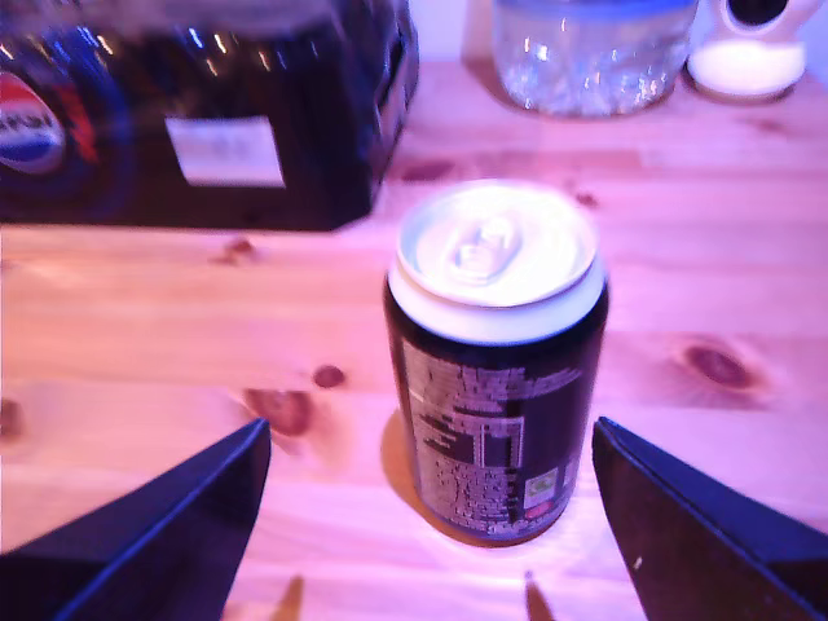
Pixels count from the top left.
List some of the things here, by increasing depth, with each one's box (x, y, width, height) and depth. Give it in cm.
- black soda can: [384, 181, 225, 361]; 14.2 cm
- black Pepsi multipack: [0, 0, 418, 230]; 31.9 cm
- clear plastic container: [493, 0, 204, 116]; 42.2 cm

